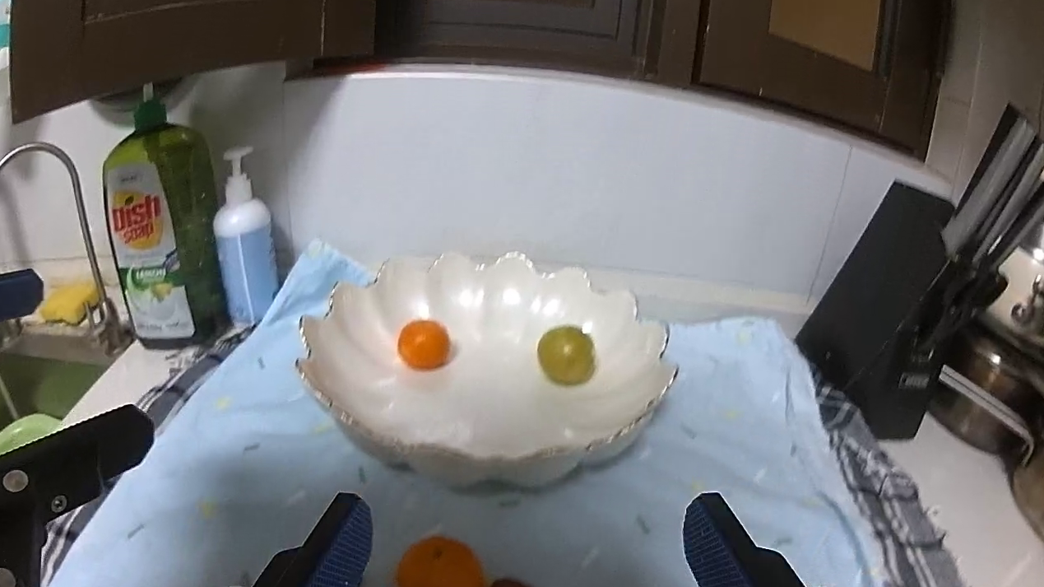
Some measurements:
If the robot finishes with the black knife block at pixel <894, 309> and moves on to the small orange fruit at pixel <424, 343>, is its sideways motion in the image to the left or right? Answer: left
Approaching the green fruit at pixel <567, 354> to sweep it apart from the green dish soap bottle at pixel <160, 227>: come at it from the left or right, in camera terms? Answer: left
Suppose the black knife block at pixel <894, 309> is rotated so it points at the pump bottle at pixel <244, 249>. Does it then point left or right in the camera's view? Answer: left
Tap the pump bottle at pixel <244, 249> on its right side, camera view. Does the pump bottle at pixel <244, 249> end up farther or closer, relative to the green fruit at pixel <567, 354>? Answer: farther
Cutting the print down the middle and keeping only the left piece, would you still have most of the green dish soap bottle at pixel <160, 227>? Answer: yes
